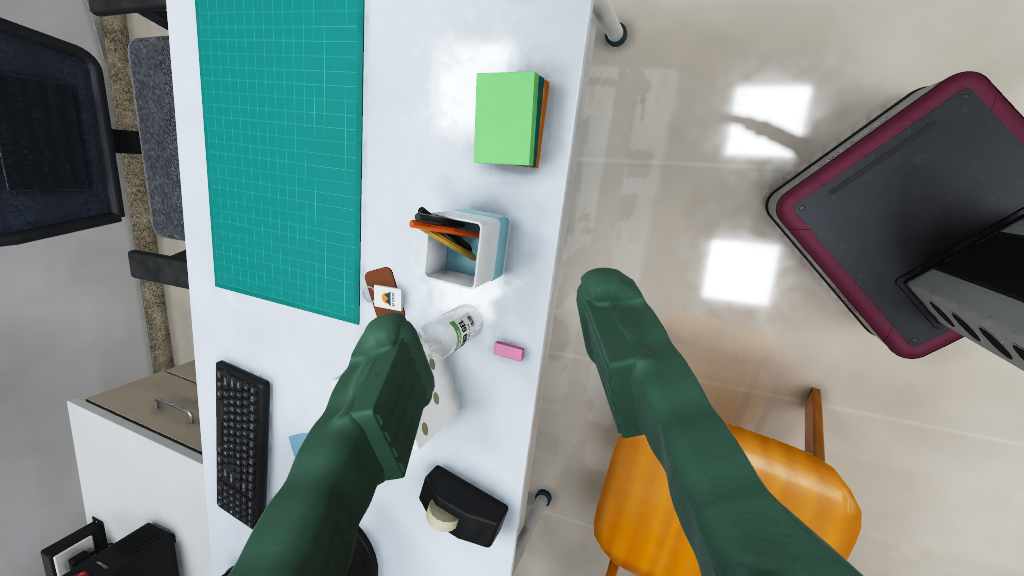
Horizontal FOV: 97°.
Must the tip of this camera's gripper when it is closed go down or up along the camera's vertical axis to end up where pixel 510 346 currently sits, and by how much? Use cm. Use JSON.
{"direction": "down", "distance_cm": 7.0}

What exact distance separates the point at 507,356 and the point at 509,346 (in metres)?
0.02

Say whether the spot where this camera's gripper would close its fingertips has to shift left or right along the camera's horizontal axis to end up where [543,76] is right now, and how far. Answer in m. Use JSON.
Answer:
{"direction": "right", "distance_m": 0.042}

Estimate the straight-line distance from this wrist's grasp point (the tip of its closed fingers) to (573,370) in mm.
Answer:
1360

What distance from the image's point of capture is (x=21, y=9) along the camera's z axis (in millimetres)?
1589

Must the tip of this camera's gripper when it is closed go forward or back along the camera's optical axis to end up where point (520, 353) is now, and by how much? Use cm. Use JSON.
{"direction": "forward", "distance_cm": 51.7}

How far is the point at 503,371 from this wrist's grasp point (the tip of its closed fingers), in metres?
0.56

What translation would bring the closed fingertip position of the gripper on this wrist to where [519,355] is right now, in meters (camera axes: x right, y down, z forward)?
(0.014, 0.082, 0.518)

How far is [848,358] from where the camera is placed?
1167 millimetres

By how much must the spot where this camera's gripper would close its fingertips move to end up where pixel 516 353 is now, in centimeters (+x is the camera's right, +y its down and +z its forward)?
(0.9, 7.9, 51.9)

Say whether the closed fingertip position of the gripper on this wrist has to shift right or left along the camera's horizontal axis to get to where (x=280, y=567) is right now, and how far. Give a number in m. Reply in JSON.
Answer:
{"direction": "left", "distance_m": 0.034}

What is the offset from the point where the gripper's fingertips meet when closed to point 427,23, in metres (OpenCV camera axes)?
(-0.110, -0.369, 0.477)

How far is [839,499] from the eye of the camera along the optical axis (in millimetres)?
838

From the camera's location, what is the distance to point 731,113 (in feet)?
3.77

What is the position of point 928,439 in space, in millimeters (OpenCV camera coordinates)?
(1040, 378, 1139)

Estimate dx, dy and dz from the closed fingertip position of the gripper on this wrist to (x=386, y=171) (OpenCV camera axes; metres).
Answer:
(-0.185, -0.189, 0.549)

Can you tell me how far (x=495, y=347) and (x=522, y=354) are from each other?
4.2cm

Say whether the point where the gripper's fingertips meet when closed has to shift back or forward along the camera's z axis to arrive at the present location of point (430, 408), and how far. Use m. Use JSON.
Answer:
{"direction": "forward", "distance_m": 0.516}

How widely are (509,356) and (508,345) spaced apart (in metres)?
0.02

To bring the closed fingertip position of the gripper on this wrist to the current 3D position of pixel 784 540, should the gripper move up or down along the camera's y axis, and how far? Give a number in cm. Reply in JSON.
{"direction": "down", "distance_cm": 1.7}
